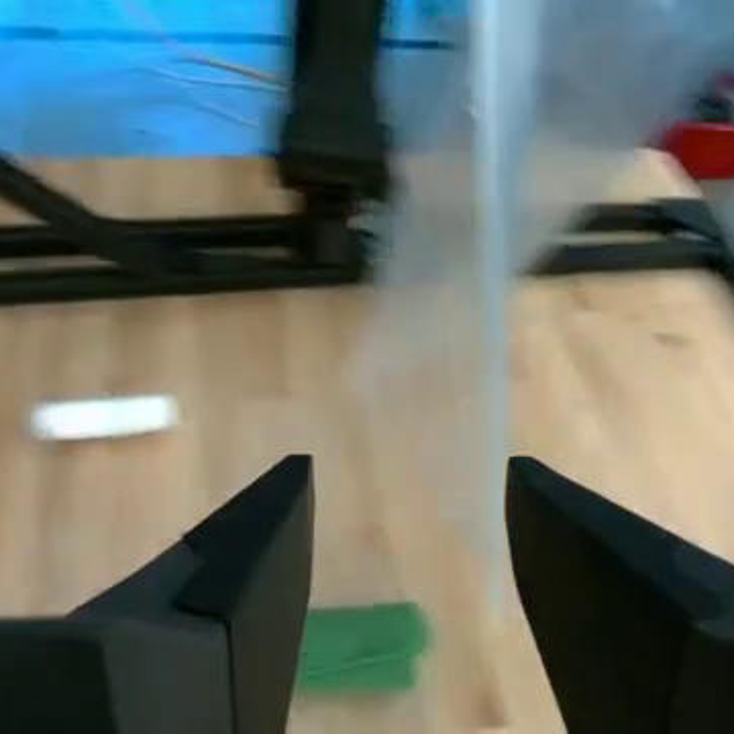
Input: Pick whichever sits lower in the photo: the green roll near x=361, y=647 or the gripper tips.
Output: the green roll near x=361, y=647
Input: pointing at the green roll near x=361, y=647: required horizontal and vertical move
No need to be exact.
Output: 1cm to the left, 20cm down
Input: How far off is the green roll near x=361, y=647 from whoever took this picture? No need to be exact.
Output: 35cm
